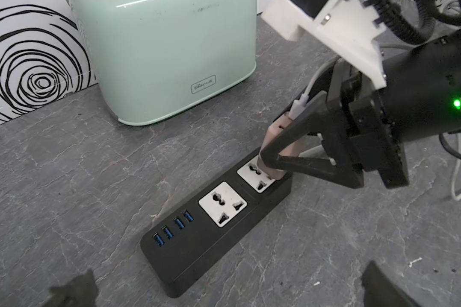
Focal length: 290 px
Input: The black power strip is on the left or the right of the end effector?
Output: left
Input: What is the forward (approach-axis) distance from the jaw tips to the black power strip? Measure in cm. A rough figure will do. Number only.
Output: 13
